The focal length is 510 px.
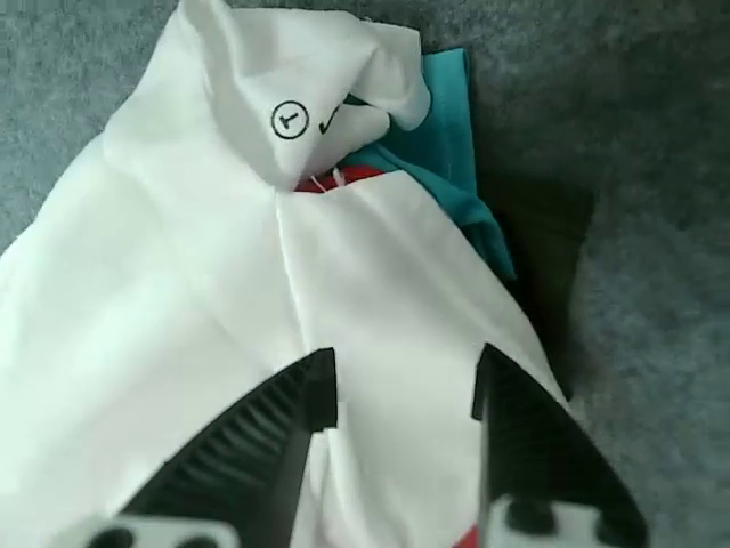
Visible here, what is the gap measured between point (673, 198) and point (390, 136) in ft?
0.344

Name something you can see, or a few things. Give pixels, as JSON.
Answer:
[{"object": "white shirt", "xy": [229, 252]}]

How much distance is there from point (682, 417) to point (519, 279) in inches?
2.97

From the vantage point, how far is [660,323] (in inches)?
7.34

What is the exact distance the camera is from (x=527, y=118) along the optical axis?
19.6cm

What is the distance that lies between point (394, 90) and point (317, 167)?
1.59 inches

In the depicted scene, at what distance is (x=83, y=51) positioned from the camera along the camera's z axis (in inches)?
10.60

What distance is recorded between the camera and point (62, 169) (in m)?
0.281

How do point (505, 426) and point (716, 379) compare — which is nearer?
point (505, 426)

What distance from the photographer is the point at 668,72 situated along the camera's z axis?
17.9cm

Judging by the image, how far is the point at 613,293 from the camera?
0.191m

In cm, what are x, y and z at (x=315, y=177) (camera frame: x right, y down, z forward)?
(-1.7, -3.6, 18.9)

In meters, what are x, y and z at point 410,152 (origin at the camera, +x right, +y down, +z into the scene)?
(0.019, -0.049, 0.205)

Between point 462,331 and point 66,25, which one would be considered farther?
point 66,25

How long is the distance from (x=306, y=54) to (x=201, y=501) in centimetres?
14.9

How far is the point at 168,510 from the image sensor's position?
7.9cm

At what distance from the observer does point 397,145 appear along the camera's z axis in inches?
8.12
